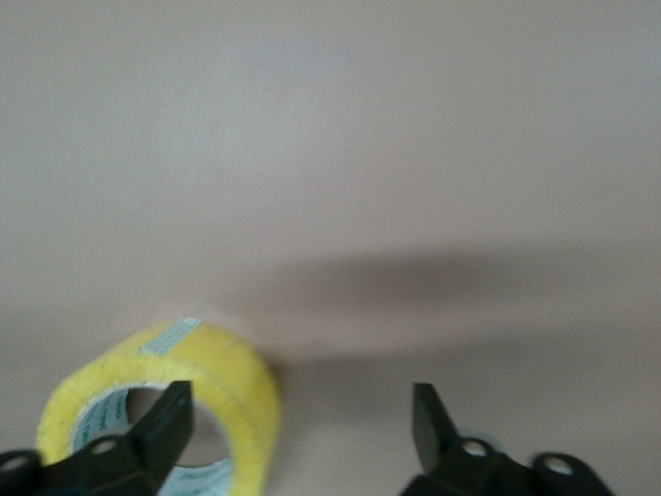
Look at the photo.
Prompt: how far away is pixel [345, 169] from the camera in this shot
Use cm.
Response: about 22.1 cm

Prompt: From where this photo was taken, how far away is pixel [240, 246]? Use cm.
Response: about 22.8 cm

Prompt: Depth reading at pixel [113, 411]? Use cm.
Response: about 21.3 cm

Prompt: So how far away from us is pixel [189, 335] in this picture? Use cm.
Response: about 21.2 cm

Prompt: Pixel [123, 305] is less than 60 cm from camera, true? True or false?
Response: true

